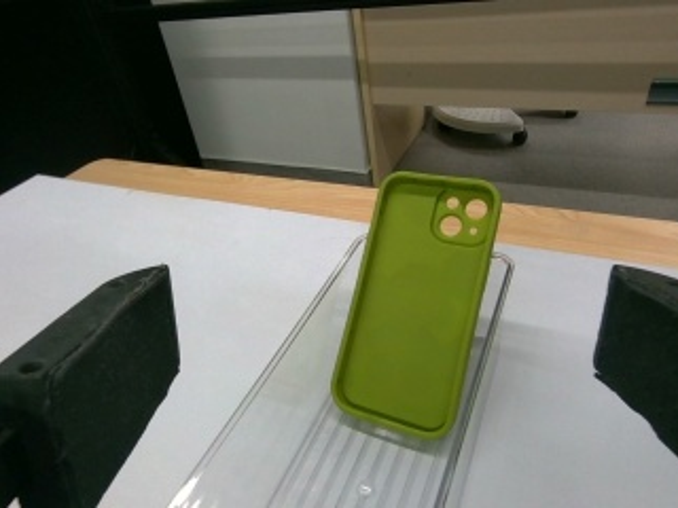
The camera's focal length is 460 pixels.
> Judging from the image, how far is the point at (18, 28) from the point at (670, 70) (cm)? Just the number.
170.4
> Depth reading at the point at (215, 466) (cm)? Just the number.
20.1
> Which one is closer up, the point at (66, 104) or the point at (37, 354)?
point at (37, 354)
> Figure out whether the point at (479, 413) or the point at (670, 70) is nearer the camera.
point at (479, 413)
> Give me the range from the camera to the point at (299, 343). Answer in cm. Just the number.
25.2
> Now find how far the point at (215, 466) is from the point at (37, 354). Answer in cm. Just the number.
16.0
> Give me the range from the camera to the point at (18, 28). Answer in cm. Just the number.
125.0
